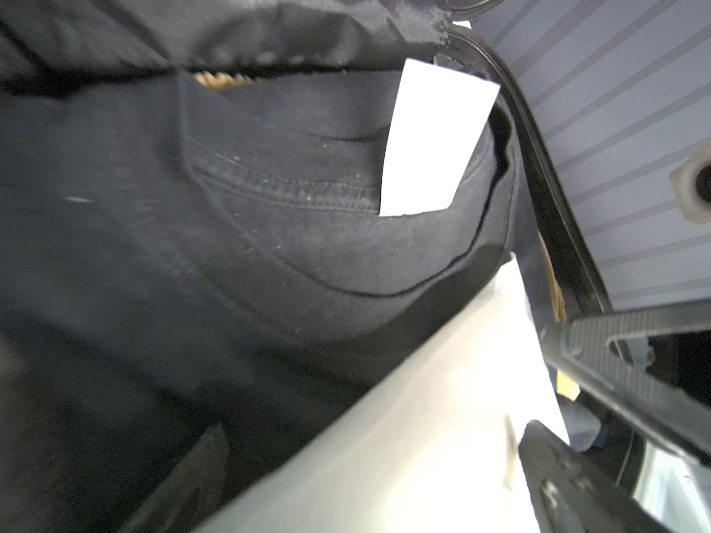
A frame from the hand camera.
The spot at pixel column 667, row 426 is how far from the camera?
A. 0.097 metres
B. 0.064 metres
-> A
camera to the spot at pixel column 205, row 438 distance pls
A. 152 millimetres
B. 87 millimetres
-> B
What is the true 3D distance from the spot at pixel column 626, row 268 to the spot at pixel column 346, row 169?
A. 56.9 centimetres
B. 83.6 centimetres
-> A
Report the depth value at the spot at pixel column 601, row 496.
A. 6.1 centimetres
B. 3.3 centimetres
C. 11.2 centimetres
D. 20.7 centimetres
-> A
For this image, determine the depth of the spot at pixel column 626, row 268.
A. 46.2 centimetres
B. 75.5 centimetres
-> A
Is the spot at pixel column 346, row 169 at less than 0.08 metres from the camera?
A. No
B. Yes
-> A
